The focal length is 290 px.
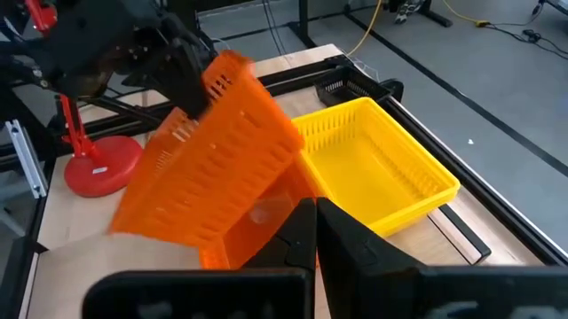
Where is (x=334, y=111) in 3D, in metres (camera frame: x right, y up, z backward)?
(0.055, 0.058, -0.342)

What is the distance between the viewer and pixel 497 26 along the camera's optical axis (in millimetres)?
2844

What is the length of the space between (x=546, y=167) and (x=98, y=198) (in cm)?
215.9

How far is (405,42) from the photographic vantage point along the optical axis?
2.783m

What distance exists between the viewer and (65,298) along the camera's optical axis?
0.281m

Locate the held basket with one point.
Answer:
(214,168)

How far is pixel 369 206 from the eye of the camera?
32.2cm

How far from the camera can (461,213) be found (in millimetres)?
485

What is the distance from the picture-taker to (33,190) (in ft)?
1.800

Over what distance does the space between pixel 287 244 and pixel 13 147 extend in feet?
2.609

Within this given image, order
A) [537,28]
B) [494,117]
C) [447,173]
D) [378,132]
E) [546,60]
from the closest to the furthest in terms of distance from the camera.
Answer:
[447,173], [378,132], [494,117], [546,60], [537,28]

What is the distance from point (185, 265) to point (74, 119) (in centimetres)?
40.9

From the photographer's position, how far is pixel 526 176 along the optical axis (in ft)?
5.302

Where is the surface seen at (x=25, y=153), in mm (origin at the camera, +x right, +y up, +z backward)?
(-509, 13, -553)

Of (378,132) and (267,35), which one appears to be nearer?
(378,132)

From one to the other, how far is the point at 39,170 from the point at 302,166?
0.578 metres

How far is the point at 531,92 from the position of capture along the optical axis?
2126mm

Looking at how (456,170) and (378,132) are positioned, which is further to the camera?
(456,170)
